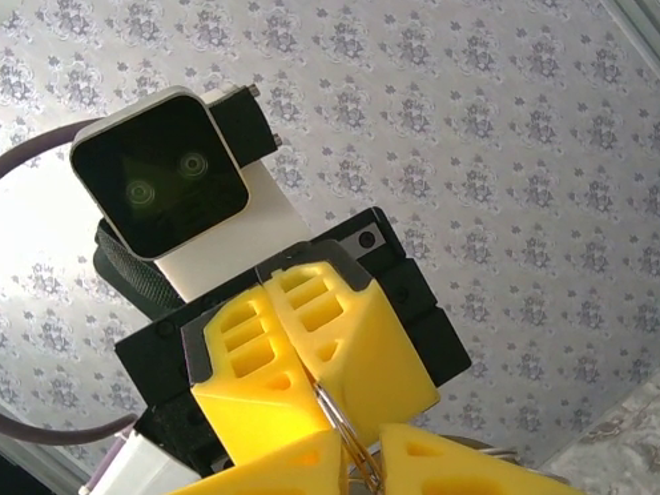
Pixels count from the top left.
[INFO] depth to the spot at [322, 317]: 0.127 metres.
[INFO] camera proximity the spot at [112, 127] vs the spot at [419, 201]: The spot at [112, 127].
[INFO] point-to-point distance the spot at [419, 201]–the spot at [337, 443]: 0.650 metres.
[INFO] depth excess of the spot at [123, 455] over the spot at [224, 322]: 0.189 metres.
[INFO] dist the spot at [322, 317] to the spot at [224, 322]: 0.033 metres.
